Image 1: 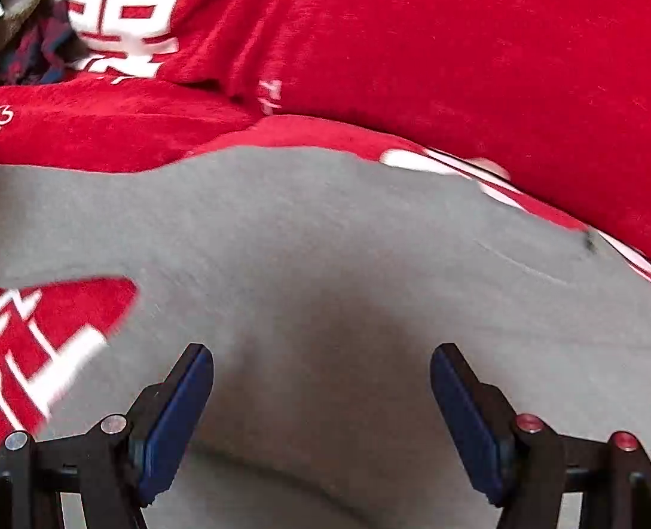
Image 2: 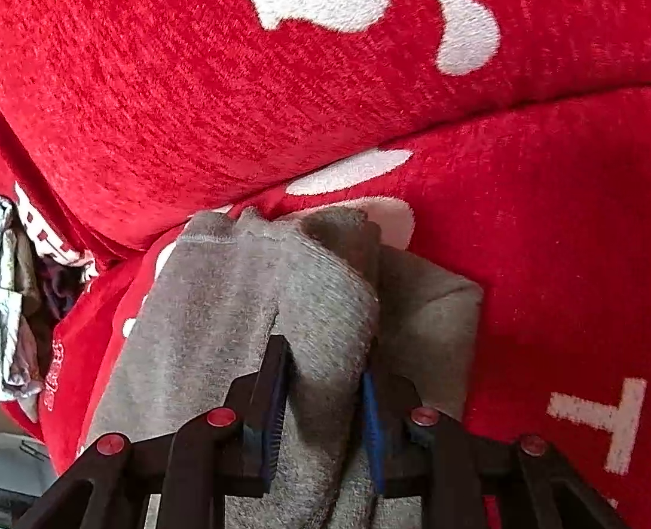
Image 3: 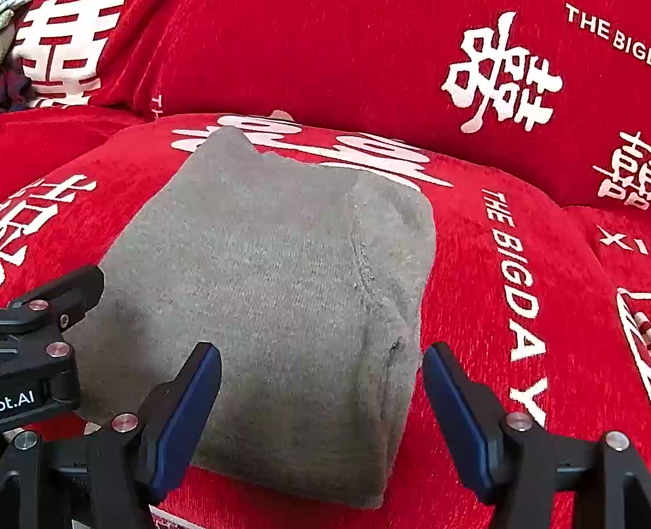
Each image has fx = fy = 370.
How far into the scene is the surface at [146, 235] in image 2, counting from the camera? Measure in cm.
About 43.9 centimetres
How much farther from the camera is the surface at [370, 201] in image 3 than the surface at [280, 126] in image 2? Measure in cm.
10.3 centimetres
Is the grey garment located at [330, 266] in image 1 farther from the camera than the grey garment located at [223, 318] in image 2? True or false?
True
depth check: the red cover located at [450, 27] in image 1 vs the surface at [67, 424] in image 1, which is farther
The red cover located at [450, 27] in image 1
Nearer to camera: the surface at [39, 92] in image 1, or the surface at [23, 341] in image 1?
The surface at [23, 341] in image 1
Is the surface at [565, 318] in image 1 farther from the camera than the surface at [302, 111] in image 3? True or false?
False
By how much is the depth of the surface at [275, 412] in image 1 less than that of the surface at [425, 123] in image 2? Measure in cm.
2.3 centimetres
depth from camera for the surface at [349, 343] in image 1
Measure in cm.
About 17.8 centimetres
